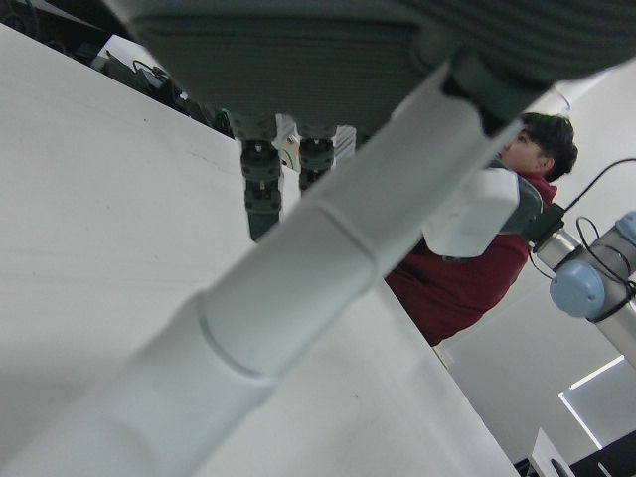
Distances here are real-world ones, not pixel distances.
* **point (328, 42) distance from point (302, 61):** 0.6 cm
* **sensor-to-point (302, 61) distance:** 8.0 cm
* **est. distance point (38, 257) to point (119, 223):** 11.2 cm
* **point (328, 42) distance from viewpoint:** 7.6 cm
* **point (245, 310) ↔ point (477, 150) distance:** 4.3 cm
